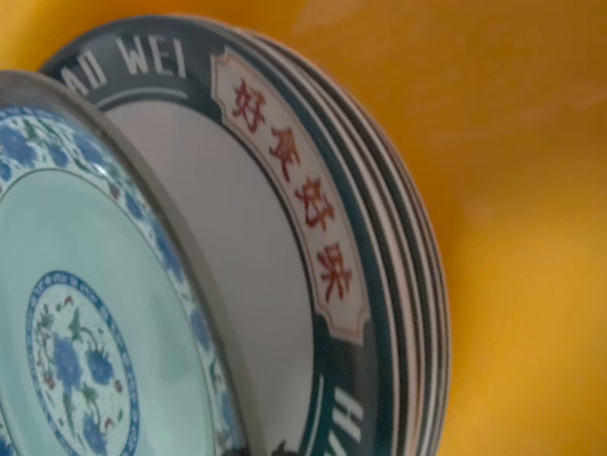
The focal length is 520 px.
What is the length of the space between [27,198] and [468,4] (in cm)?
13.8

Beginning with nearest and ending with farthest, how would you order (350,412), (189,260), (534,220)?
(189,260), (350,412), (534,220)

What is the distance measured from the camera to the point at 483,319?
0.514ft

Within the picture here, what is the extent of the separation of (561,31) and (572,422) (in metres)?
0.099

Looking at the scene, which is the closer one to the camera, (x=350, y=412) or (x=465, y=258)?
(x=350, y=412)

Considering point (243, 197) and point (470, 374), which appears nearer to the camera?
point (243, 197)

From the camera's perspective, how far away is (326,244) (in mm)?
119

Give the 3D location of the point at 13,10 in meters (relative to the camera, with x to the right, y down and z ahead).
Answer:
(-0.100, -0.070, 0.164)

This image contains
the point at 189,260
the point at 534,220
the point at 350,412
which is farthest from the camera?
the point at 534,220

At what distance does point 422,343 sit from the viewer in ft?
0.403

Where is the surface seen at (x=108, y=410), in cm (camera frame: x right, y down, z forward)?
(-5.3, 4.6, 13.8)

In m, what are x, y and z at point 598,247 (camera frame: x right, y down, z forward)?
(0.077, 0.004, 0.142)

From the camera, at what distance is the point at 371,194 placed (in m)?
0.118

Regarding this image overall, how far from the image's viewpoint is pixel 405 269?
4.75 inches

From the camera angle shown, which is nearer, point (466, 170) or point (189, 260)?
point (189, 260)

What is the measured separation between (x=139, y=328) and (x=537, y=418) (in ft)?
0.363

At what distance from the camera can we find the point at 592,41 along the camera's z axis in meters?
0.140

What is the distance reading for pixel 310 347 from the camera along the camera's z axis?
0.394ft

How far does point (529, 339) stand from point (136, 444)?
0.110 m

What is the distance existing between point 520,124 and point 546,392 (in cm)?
7.0

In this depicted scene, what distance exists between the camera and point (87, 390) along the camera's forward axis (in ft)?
0.464

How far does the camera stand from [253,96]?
0.126 meters

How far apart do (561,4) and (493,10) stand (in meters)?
0.017
